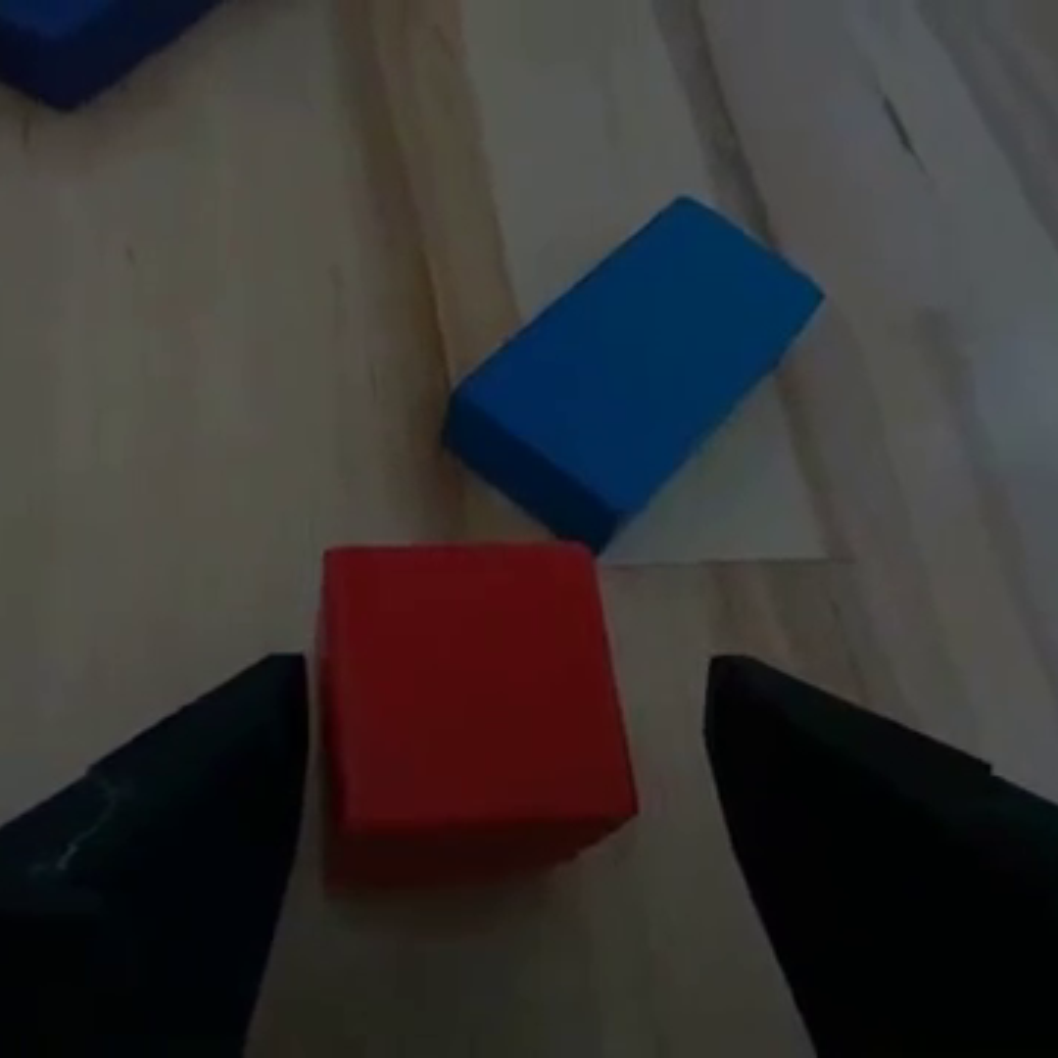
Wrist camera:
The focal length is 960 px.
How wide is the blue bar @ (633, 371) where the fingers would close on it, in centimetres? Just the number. 3.1
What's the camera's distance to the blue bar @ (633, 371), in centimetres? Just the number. 14.0
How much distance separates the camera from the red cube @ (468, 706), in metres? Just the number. 0.093
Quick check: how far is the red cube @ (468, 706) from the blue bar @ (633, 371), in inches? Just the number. 2.7
